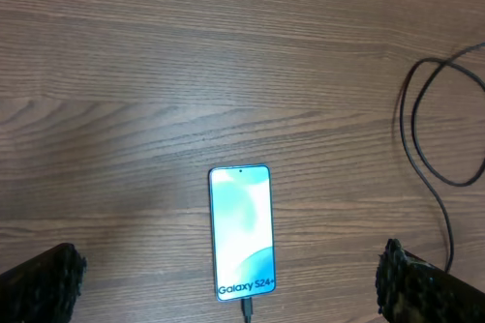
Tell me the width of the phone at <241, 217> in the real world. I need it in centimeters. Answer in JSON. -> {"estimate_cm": 7.4}
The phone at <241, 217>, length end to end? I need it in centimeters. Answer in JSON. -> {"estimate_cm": 15.6}
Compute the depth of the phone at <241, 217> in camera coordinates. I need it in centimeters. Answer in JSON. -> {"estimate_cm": 37.5}
